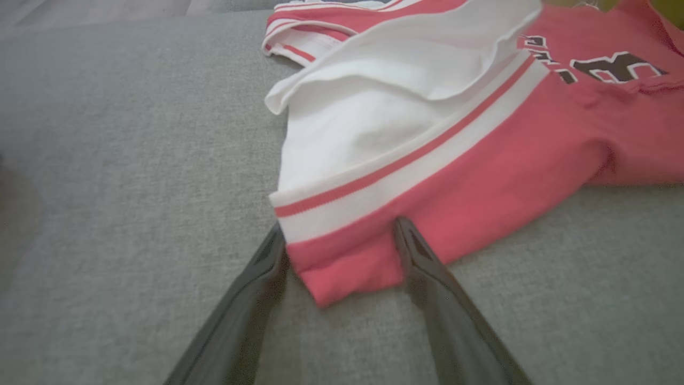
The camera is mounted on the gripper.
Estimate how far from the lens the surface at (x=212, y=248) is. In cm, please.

9.6 centimeters

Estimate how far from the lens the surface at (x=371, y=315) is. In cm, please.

8.7 centimeters

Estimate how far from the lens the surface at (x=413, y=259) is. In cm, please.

8.3 centimeters

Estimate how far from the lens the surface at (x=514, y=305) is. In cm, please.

9.2 centimeters

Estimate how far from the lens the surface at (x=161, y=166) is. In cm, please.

11.6 centimeters

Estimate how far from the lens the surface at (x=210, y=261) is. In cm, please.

9.4 centimeters

